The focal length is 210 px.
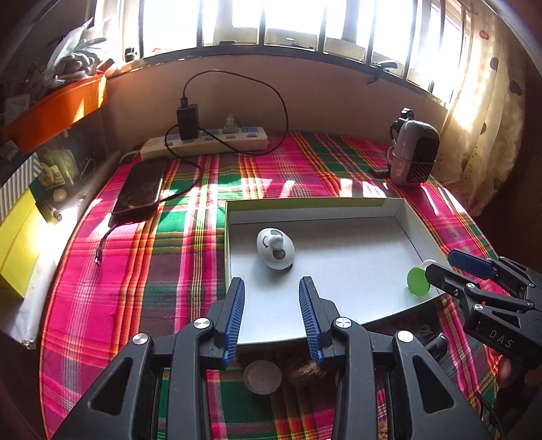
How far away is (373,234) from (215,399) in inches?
9.74

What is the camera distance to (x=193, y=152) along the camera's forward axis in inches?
14.04

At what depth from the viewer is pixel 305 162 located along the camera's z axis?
0.363 m

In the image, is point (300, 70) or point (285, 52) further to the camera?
point (300, 70)

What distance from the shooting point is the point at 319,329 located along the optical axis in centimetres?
7.5

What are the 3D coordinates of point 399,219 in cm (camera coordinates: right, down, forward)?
(18.6, -1.6, 26.1)

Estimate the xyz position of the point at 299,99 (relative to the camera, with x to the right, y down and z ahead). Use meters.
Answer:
(0.070, -0.314, 0.429)

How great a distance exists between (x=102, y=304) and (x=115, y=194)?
0.657 ft

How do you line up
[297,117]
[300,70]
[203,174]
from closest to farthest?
[203,174]
[300,70]
[297,117]

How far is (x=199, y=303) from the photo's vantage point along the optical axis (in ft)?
0.564

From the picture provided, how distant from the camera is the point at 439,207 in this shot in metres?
0.317

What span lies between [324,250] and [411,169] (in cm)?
24.9

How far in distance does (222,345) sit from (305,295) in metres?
0.047

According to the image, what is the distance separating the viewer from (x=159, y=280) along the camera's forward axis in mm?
184

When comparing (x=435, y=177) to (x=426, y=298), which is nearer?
(x=426, y=298)

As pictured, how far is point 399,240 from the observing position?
240mm

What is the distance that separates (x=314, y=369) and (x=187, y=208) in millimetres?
231

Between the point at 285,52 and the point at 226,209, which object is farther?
the point at 285,52

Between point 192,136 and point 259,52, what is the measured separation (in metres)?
0.243

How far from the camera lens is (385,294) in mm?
187

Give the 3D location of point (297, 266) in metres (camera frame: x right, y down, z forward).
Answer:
(0.026, 0.036, 0.207)

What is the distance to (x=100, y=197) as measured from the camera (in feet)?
0.871

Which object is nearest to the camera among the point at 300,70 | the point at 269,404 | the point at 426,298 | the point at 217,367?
the point at 217,367
